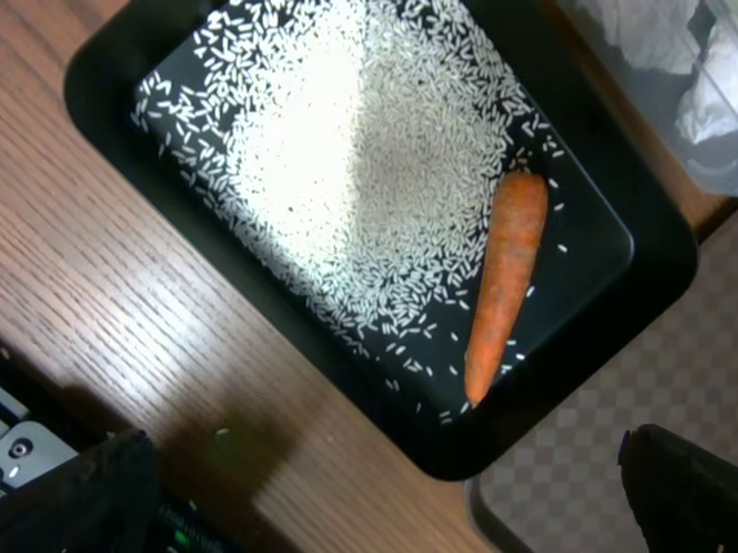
Prompt: Depth estimate for the carrot located at column 508, row 284, please.
Response: 26.0 cm from the camera.

Prompt: How far off is the spot at pixel column 220, row 324 from whoever took this picture?
Response: The depth is 27.4 cm.

Prompt: Please identify which of the spot at pixel column 512, row 134 and the spot at pixel column 16, row 521 is nearest the camera.
Response: The spot at pixel column 16, row 521 is closer to the camera.

Prompt: I'm trying to tell which is farther from the camera, the spot at pixel column 620, row 175 or the spot at pixel column 592, row 500.
Response: The spot at pixel column 592, row 500 is further.

Prompt: Straight-line distance, the carrot located at column 508, row 284 to the spot at pixel column 620, row 175?
Response: ~8.4 cm

Prompt: What is the depth value of the spot at pixel column 43, row 461?
Response: The camera is 24.7 cm from the spot at pixel column 43, row 461.

Prompt: Tell me how far it is between the spot at pixel column 220, row 324 and the spot at pixel column 43, row 461.
Response: About 10.5 cm.

